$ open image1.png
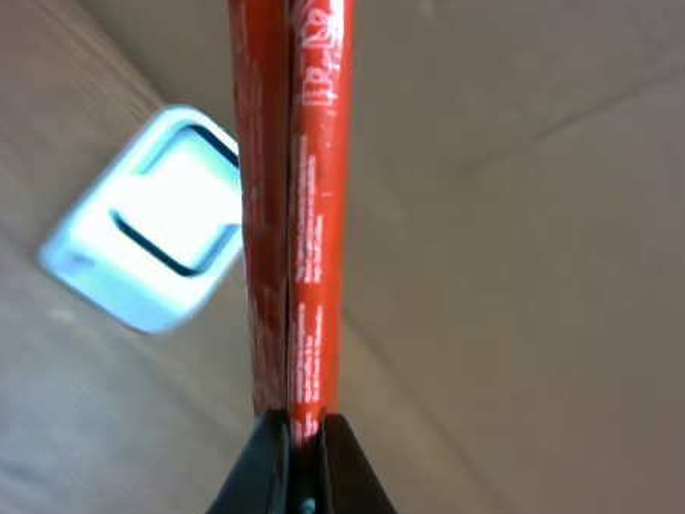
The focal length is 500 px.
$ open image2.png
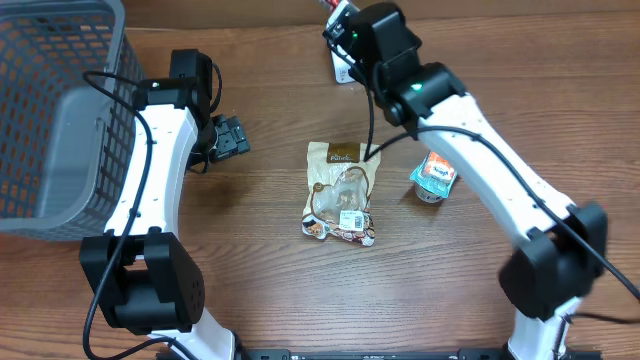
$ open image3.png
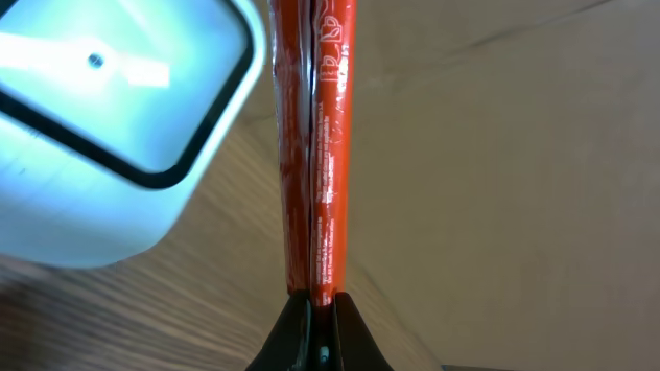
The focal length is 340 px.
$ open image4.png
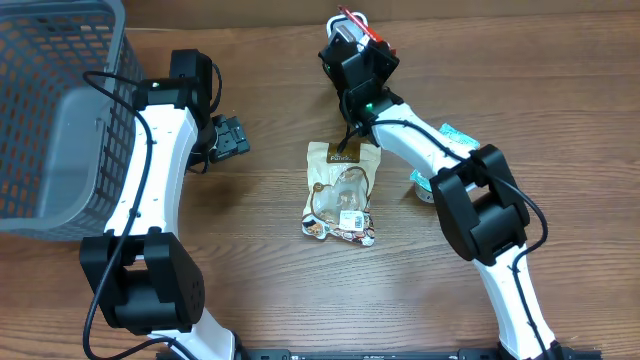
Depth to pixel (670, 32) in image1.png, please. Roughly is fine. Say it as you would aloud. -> twenty-four centimetres
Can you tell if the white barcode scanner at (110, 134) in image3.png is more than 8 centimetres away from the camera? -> yes
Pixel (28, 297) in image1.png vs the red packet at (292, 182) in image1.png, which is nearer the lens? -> the red packet at (292, 182) in image1.png
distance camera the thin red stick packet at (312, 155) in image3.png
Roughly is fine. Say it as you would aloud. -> eight centimetres
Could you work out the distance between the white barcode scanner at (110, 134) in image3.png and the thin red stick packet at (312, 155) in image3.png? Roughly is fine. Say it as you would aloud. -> seven centimetres
